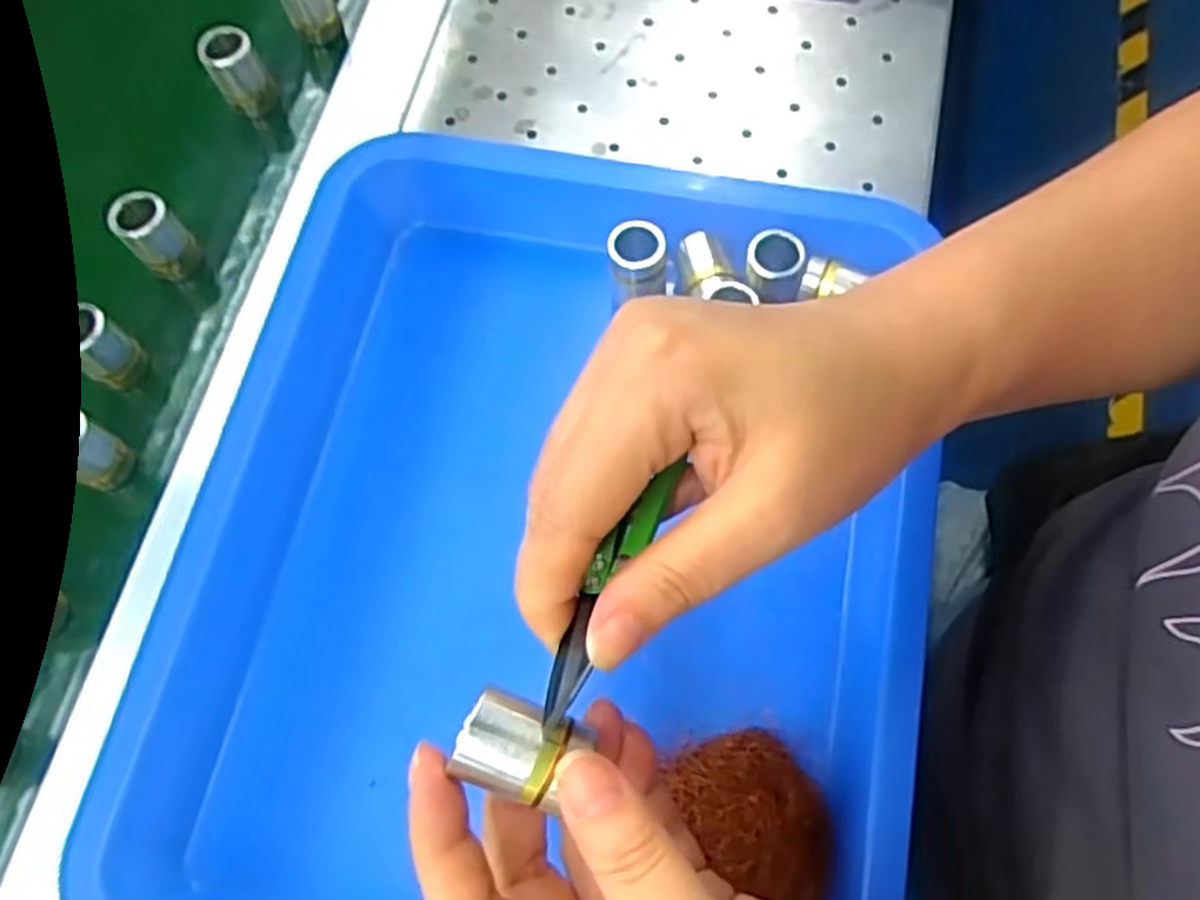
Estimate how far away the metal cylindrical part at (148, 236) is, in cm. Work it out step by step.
Edges: (117, 196), (194, 274)
Physical size: about 4.7 cm
Apparent size = sqrt((194 - 117)^2 + (274 - 196)^2) = 110 px
Focal length: about 830 px
Distance from the camera = focal length * physical size / apparent size = 830 * 4.7 / 110 = 35.5 cm
